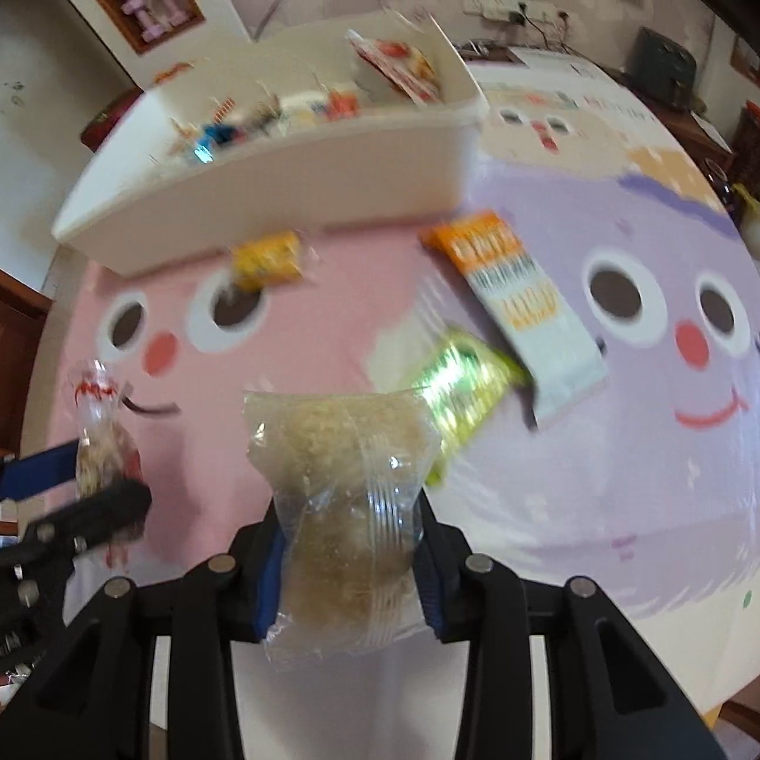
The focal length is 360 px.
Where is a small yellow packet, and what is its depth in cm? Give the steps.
Position in the image: (465, 378)
Opposite edges: (417, 374), (477, 428)
Apparent size = √((477 - 417)² + (428 - 374)²) = 81 px
Real size ≈ 3.8 cm
Depth = focal length · real size / apparent size = 360 · 3.8 / 81 = 16.9 cm
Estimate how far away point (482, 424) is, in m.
0.169
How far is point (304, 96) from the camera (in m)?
0.204
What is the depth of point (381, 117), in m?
0.126
